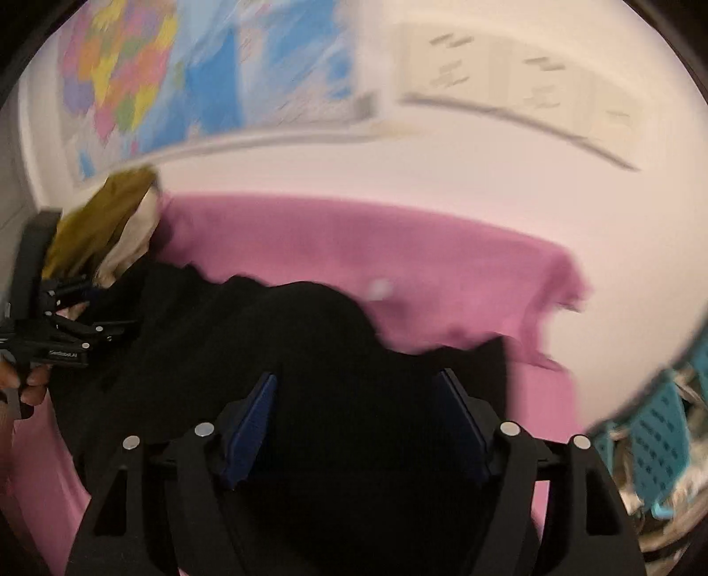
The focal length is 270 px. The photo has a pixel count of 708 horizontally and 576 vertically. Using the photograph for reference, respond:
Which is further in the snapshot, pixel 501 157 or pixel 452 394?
pixel 501 157

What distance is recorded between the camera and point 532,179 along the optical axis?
206 millimetres

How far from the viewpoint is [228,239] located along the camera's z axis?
34.4 centimetres

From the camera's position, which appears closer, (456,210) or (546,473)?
(546,473)

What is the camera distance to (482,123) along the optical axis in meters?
0.19

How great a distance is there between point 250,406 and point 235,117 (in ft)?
1.06

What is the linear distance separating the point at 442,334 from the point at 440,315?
0.072ft

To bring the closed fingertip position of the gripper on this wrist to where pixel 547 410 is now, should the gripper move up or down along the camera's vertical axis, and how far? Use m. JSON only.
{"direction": "down", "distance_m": 0.052}

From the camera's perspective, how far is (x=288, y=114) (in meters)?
0.23

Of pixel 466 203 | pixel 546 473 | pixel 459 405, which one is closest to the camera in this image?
pixel 546 473

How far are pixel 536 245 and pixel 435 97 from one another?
17.8cm

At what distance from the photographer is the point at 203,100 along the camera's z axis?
231 millimetres

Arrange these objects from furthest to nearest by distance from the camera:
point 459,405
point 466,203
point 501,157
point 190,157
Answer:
point 190,157
point 466,203
point 501,157
point 459,405

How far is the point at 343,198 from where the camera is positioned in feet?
0.94

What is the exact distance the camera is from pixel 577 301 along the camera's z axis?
257 millimetres

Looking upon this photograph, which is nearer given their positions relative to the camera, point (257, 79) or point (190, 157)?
point (257, 79)

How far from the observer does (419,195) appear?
261 mm

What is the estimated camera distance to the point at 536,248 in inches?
9.28

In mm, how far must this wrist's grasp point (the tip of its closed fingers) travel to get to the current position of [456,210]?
212

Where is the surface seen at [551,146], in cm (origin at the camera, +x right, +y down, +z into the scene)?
(18.7, -15.1, 17.6)

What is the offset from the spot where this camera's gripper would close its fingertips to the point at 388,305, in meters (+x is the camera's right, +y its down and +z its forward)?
(0.037, -0.035, 0.186)

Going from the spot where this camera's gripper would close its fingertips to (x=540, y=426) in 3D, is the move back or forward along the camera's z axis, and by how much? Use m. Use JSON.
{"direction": "forward", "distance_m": 0.036}

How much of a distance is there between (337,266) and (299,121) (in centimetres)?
17.5

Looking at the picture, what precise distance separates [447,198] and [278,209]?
19.4 cm

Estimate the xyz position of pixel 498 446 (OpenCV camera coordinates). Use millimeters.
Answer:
(43, 42, 66)

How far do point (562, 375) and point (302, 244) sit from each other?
0.32 meters

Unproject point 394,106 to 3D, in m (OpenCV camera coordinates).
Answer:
(0.036, -0.187, 0.206)
